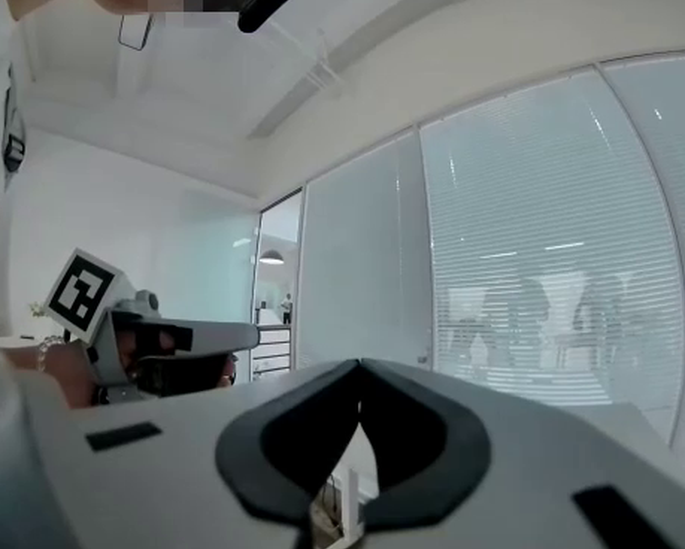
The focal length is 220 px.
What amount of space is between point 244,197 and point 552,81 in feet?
9.914

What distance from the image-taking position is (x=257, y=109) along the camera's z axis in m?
2.292

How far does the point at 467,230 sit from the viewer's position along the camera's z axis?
99.6 centimetres

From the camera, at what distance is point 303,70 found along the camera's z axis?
182.7 centimetres

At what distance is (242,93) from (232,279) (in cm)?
212.2

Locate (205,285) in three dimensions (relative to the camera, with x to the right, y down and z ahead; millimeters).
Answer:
(-1430, 135, 2222)

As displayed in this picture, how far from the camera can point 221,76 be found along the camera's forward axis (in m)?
1.797

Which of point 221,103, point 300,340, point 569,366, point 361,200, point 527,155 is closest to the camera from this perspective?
point 569,366

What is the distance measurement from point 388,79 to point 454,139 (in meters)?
0.979

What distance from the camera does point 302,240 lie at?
6.351 ft

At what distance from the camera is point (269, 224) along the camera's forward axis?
2597 mm

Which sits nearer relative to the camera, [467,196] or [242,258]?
[467,196]

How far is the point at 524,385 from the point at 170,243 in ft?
9.619

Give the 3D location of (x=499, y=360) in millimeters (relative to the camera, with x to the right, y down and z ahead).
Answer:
(679, 400, 835)

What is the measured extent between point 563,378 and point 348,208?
1.589m

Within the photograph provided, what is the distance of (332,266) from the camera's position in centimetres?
163.5

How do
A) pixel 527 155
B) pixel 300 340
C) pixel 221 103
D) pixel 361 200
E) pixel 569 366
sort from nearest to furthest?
1. pixel 569 366
2. pixel 527 155
3. pixel 361 200
4. pixel 300 340
5. pixel 221 103

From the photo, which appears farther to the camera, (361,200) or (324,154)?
(324,154)

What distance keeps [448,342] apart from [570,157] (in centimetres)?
108.2

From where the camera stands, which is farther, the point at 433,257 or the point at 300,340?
the point at 300,340

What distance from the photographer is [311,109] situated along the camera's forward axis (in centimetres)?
221.8

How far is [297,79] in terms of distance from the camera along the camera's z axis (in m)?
1.933

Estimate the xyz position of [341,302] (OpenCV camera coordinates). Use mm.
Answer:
(-12, 187, 1529)
